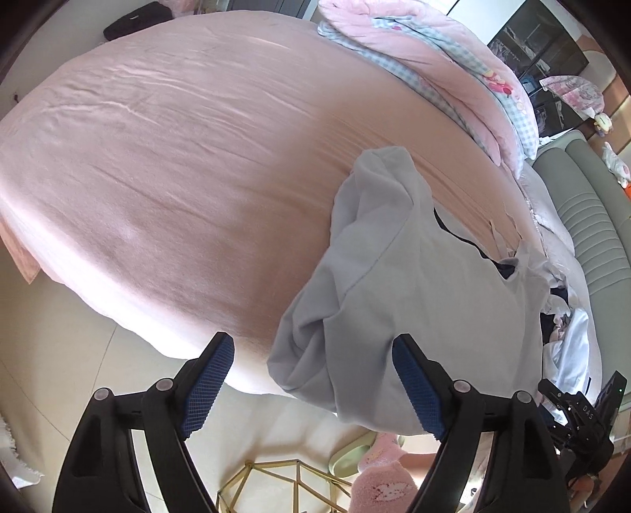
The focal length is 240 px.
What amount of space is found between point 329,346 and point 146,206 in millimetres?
162

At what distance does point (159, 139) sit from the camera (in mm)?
174

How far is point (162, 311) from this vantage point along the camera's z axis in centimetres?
13.2

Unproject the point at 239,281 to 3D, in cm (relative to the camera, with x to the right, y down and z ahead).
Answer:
(-4.8, 0.8, 15.5)

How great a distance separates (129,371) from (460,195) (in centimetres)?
78.4

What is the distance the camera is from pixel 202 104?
0.703ft

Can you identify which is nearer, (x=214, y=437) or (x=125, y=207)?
(x=125, y=207)

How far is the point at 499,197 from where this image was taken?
467 millimetres

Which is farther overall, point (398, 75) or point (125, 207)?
point (398, 75)

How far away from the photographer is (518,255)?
352 millimetres

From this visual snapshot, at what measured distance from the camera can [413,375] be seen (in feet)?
0.27

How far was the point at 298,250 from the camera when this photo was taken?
0.594 ft

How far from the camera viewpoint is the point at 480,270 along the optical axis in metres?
0.20

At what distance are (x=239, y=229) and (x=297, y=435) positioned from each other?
540mm

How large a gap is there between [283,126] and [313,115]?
66 millimetres

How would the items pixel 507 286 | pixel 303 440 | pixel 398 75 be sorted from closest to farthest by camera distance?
1. pixel 507 286
2. pixel 303 440
3. pixel 398 75

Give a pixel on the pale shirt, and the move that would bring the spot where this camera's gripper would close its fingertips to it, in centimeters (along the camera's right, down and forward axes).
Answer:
(426, 300), offset (8.4, -1.3, 3.2)

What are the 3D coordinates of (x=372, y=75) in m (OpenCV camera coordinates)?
(0.171, -0.549, 0.507)

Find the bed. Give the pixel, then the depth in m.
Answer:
(178, 178), 0.166 m
